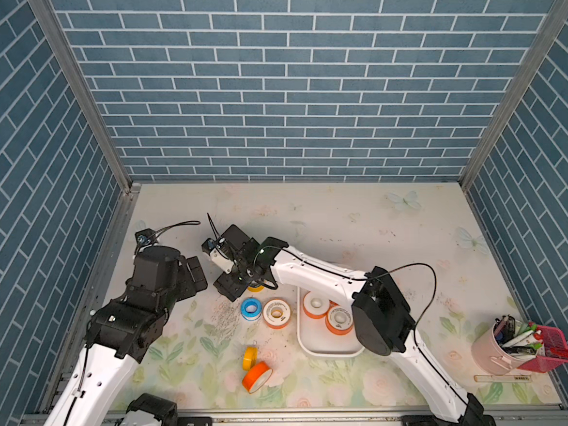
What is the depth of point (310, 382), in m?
0.83
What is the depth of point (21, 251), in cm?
76.7
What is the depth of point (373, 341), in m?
0.59
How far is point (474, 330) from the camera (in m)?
0.91
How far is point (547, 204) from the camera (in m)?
0.91
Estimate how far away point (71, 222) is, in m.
0.96
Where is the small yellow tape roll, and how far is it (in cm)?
(249, 357), 81.5 cm
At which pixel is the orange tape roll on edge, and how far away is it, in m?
(258, 375), 0.770 m
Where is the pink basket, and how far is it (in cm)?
(555, 349), 80.0 cm
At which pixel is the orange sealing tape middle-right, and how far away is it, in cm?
(276, 313), 92.6 cm
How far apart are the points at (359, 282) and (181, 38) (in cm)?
73.7
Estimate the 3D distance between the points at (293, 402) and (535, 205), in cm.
79.3
